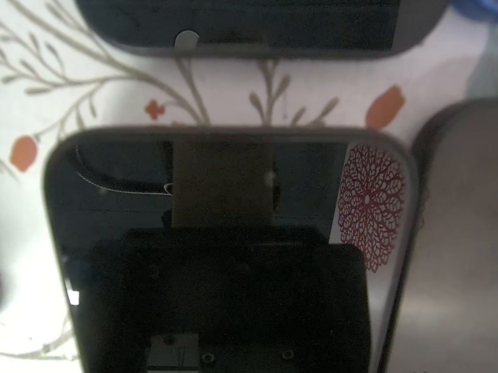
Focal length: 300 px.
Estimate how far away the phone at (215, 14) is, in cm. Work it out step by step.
Actual size ≈ 6.9 cm
Opposite edges: (82, 14), (441, 14)
Apparent size = 441 − 82 = 359 px
Depth = focal length × actual size ÷ apparent size = 300 × 6.9 ÷ 359 = 5.8 cm
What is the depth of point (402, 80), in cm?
6.6
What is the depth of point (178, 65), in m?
0.064
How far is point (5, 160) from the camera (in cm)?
7.1
